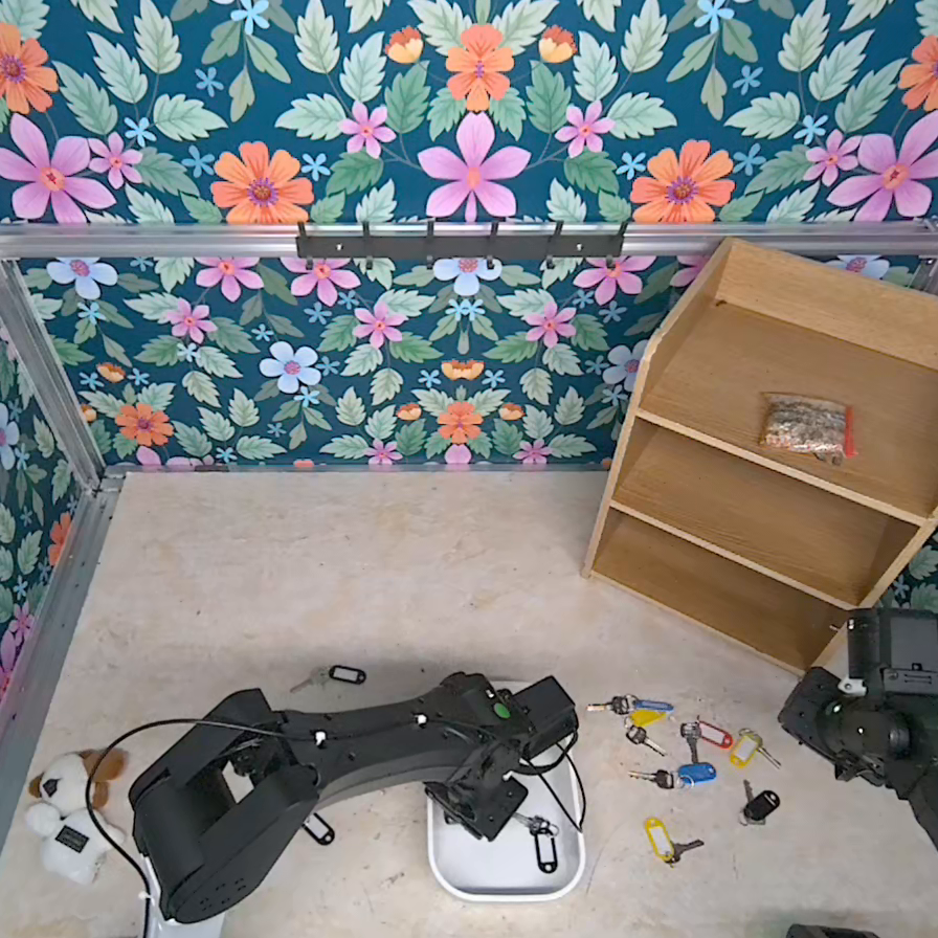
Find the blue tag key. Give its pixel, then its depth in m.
(702, 772), 0.912 m
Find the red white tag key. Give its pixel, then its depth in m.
(695, 731), 0.944 m
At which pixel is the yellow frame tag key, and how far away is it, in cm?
(669, 850), 85.1 cm
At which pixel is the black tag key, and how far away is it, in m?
(344, 674), 0.994 m
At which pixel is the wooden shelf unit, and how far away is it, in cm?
(798, 423), 79.9 cm
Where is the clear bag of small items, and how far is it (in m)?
(827, 430), 0.787 m
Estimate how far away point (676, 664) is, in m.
1.012
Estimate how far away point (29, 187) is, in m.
0.909
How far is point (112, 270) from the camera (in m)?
0.996
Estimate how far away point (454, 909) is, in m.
0.820
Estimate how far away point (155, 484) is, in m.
1.219
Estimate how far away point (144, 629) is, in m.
1.047
